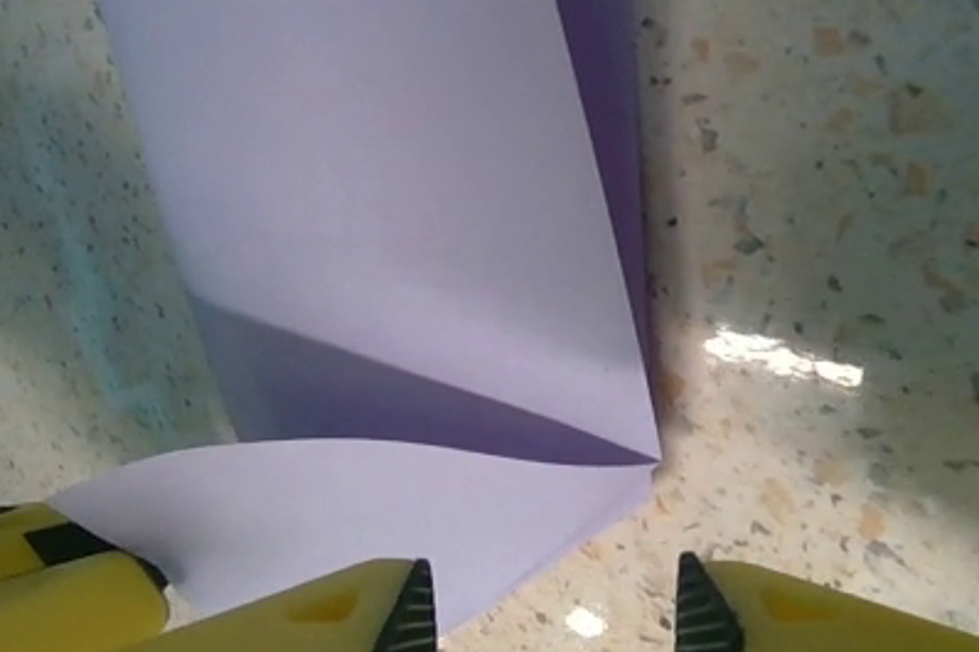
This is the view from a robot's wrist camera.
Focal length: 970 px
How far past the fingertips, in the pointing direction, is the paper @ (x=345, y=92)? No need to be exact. 6 cm
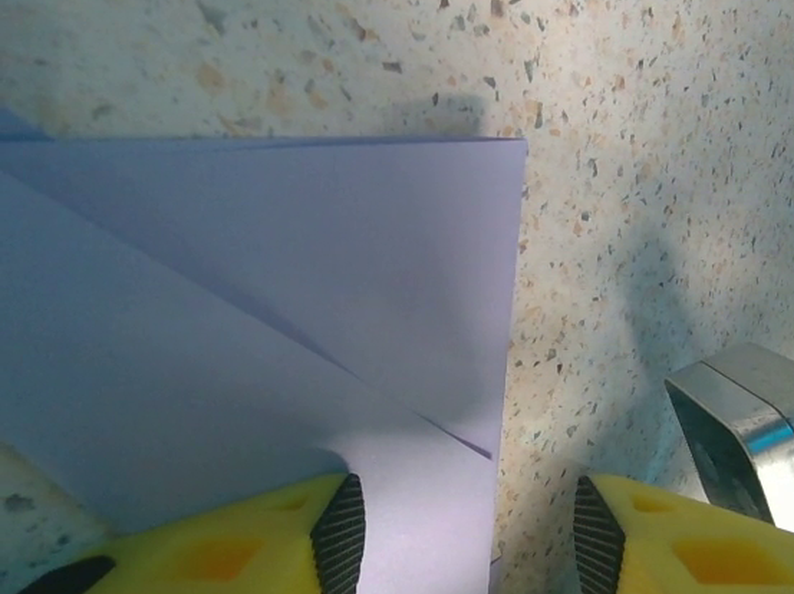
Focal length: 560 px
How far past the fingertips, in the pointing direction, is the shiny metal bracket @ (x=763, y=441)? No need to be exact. 1 cm
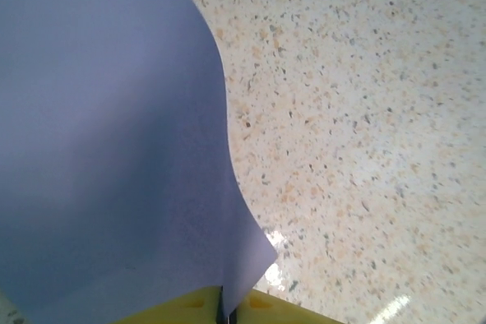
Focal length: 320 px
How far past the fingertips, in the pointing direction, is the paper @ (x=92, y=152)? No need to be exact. 3 cm
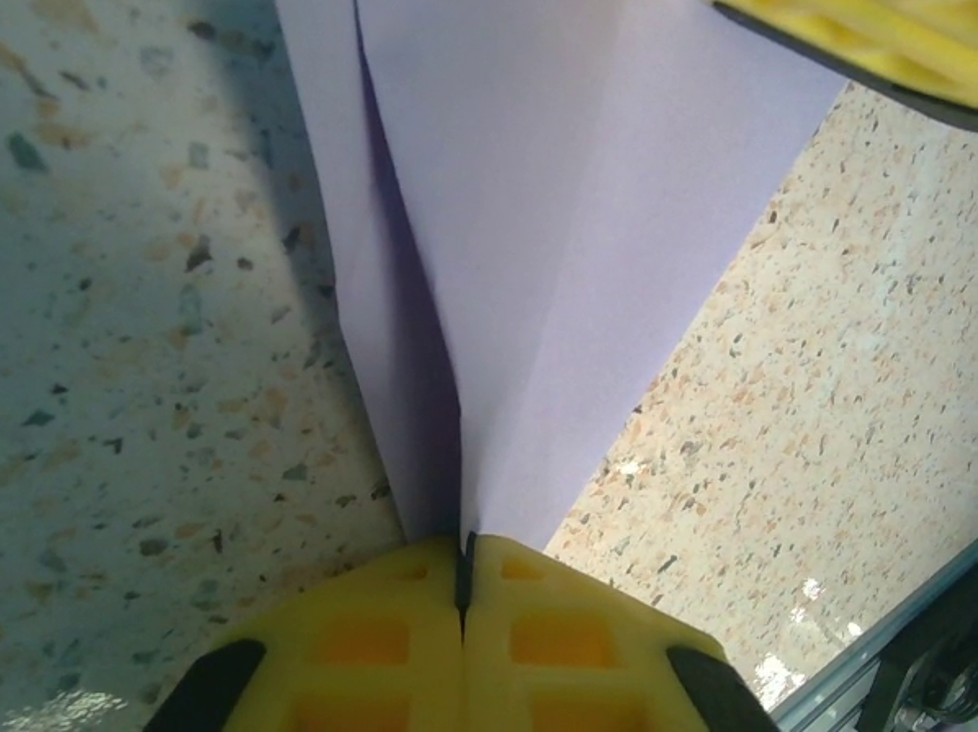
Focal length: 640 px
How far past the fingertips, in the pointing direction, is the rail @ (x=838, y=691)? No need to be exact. 9 cm
